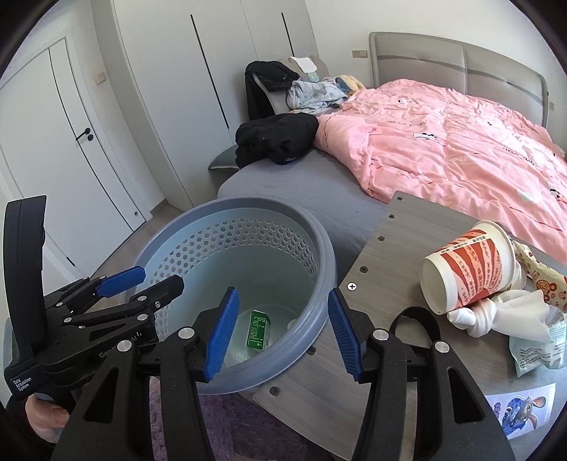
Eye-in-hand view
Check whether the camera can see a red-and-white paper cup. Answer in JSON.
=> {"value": true}
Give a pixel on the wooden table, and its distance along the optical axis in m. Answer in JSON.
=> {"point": [407, 240], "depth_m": 0.222}
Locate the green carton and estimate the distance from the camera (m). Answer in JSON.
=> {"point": [258, 330], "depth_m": 0.386}
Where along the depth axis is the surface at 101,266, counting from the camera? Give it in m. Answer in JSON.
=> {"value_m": 1.406}
